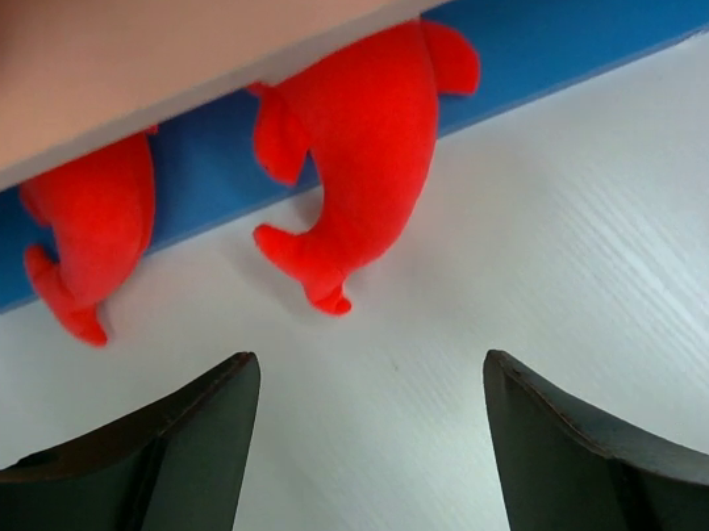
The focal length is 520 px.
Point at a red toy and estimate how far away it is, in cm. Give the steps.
Pixel: (361, 108)
Endpoints: (261, 105), (421, 187)
Span in pixels = √((421 − 261)² + (187 − 105)²) = 180 px
True span ≈ 8.4 cm
Depth = focal length × true span / span in pixels = 520 × 8.4 / 180 = 24.3 cm
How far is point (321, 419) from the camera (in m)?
0.293
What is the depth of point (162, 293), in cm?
30.5
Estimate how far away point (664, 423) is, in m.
0.277
